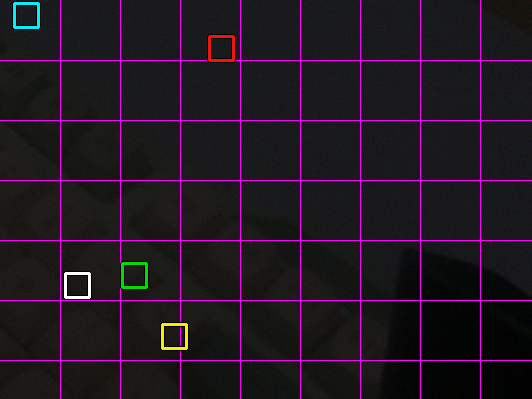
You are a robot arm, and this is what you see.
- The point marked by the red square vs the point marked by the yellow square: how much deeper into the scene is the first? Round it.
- Roughly 6 inches.
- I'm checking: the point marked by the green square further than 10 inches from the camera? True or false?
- False
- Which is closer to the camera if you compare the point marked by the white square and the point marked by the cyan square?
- I'd say the point marked by the white square.
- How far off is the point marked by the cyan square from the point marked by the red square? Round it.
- They're about 3 inches apart.
